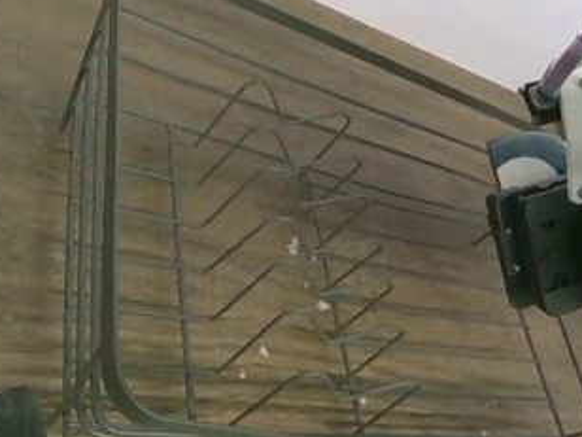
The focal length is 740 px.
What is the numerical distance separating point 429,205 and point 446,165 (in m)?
0.069

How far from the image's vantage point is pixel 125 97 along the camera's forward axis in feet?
1.620

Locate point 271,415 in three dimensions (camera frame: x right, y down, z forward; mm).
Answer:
(-10, 111, 433)

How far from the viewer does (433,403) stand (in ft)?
1.678

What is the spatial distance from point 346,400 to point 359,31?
399mm

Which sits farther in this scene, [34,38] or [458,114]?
[458,114]

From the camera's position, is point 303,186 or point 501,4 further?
point 501,4

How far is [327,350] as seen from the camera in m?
0.482

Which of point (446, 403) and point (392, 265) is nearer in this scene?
point (446, 403)

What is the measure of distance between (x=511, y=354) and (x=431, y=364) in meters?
0.099

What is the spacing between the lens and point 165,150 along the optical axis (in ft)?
1.609

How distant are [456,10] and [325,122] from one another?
0.231 meters

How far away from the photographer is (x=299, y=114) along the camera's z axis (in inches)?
23.39

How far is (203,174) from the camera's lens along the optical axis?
19.63 inches

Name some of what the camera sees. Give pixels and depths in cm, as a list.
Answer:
- rack [254, 267]: 48.3 cm

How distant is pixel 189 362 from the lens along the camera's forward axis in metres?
0.419

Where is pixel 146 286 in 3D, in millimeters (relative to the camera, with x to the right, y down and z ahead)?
(-80, 37, 429)

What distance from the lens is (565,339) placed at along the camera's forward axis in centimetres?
64.7
